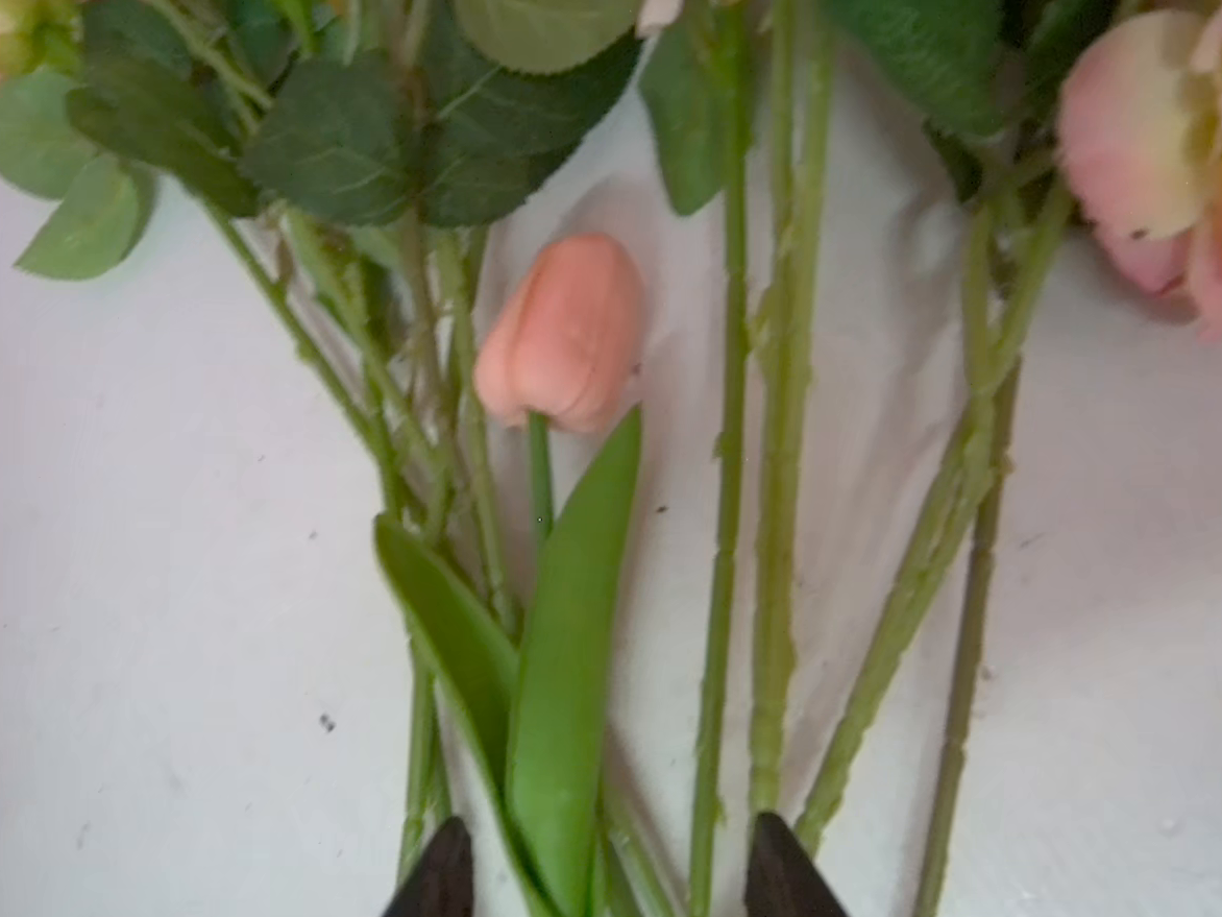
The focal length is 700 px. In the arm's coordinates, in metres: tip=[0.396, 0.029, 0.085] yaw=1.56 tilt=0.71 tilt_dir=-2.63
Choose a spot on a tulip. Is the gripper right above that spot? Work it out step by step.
Tulip: pixel (563, 334)
Where the gripper would land: (708, 735)
Offset right in the image: about -0.023 m
Offset up in the image: about 0.082 m
Image right, in the arm's axes = (cos(yaw), sin(yaw)) = (cos(1.56), sin(1.56)) = (0.011, 1.000)
Image up, in the arm's axes = (-sin(yaw), cos(yaw)) = (-1.000, 0.011)
Move = offset right * image right + offset up * image up = -0.023 * (0.011, 1.000) + 0.082 * (-1.000, 0.011) = (-0.082, -0.022) m
Target = tip + move = (0.396, 0.029) + (-0.082, -0.022) = (0.314, 0.007) m
Length of the move = sqrt((-0.082)^2 + (-0.022)^2) = 0.085 m
Lined up (within 0.02 m)? 0.085 >= 0.02, so no
